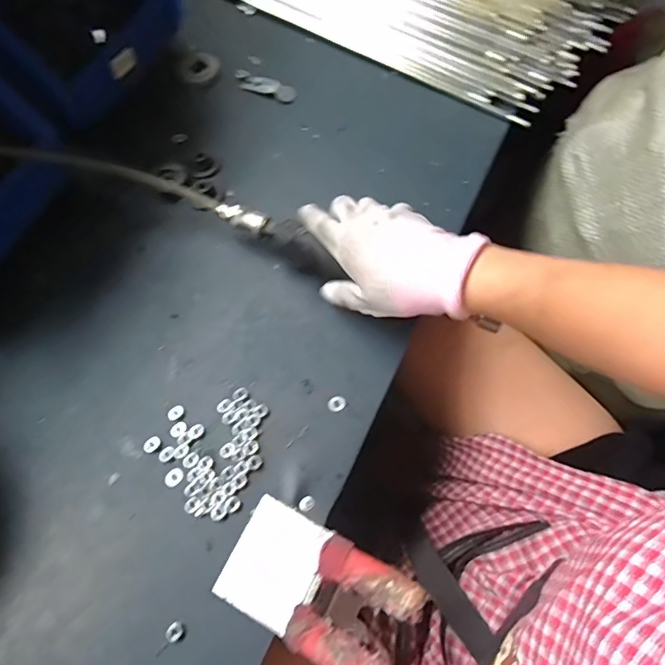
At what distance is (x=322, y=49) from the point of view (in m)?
0.551

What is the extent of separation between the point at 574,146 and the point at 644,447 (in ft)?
1.074

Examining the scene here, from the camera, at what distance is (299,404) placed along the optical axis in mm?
403

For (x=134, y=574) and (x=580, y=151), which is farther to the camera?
(x=580, y=151)

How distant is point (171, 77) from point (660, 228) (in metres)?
0.533

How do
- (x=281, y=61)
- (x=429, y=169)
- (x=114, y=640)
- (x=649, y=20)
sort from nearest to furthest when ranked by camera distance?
(x=114, y=640)
(x=429, y=169)
(x=281, y=61)
(x=649, y=20)

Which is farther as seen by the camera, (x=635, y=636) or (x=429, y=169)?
(x=429, y=169)

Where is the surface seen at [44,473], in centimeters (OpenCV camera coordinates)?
(-23.4, 11.5, 38.5)

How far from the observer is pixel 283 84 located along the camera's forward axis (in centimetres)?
53.6

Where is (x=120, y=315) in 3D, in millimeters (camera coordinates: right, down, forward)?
(-196, -15, 437)

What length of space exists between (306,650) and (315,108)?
0.500 m

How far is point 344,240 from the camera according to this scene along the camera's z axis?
38.2 cm

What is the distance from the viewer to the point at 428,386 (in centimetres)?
52.2

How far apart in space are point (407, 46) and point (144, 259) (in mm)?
376

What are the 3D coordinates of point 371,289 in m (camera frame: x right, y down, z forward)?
(0.029, -0.033, 0.366)

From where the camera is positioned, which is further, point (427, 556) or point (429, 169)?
point (429, 169)

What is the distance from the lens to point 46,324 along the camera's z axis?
1.427 feet

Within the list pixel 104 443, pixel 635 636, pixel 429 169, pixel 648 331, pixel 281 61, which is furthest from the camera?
pixel 281 61

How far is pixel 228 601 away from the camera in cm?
34.4

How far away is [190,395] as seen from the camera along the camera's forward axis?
0.409 meters

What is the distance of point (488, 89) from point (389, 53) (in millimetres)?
120

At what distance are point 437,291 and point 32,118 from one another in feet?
1.257

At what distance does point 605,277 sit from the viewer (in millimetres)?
316
